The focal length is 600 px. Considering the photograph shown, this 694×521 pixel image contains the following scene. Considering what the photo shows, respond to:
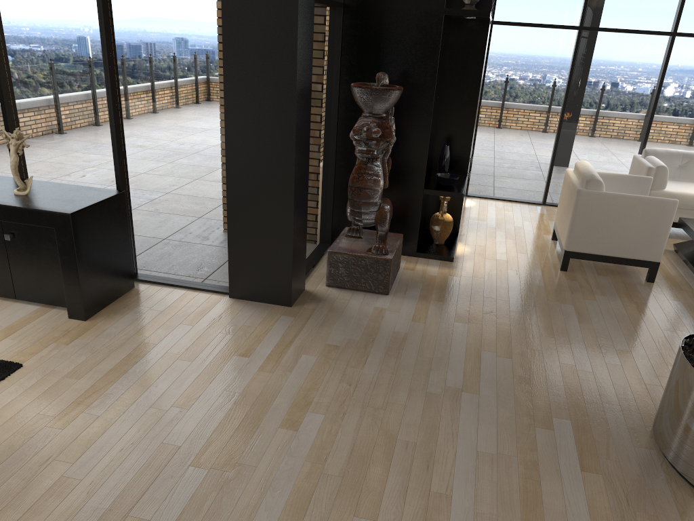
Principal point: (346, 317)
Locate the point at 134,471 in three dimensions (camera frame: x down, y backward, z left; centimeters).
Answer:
(70, -272, 97)

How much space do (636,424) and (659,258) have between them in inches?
97.5

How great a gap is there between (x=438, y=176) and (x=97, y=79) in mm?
2941

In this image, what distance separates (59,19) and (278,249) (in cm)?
210

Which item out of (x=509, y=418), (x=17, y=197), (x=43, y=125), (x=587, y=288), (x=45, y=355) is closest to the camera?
(x=509, y=418)

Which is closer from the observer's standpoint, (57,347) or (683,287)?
(57,347)

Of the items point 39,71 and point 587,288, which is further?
point 587,288

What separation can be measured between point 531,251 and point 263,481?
4130 millimetres

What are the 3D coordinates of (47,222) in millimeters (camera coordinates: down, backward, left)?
(-594, -3741, 1875)

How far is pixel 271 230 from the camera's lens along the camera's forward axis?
164 inches

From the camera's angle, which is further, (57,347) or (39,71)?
(39,71)

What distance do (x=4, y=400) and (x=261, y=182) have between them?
6.67 feet

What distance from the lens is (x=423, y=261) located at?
5.45 m

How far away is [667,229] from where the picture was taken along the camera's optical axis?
16.7 feet

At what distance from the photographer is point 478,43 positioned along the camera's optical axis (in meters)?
5.40

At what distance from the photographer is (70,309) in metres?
3.98

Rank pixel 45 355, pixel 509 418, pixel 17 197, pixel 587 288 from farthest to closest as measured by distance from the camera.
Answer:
1. pixel 587 288
2. pixel 17 197
3. pixel 45 355
4. pixel 509 418

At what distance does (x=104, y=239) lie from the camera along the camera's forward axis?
13.3 ft

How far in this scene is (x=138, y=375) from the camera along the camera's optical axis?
3442mm

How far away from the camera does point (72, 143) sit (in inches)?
171

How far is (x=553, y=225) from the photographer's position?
6.79 m

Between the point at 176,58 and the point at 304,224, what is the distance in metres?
1.38

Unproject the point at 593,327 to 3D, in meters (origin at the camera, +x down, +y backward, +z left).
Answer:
(0.07, -4.40, -1.81)
